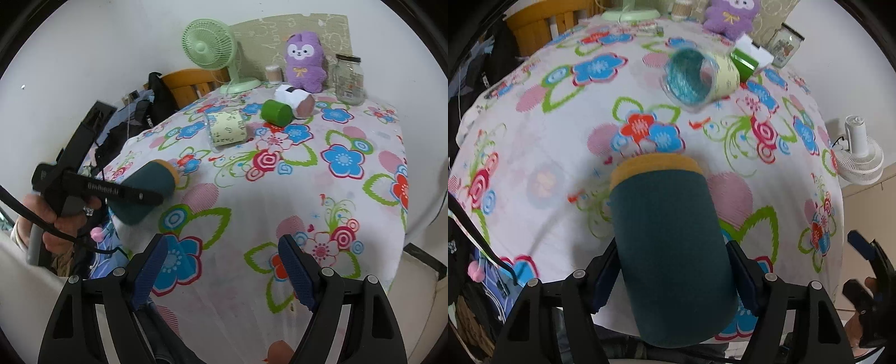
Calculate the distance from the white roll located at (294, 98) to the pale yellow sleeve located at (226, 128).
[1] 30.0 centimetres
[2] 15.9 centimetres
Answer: [2]
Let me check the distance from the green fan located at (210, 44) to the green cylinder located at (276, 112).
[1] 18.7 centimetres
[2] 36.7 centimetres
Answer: [2]
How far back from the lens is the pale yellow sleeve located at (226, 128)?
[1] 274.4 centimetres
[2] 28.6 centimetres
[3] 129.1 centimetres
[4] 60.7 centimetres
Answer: [2]
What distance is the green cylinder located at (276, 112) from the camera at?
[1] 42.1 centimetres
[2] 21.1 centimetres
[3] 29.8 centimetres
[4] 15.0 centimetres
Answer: [3]
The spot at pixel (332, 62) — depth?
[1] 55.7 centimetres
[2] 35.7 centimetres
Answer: [2]
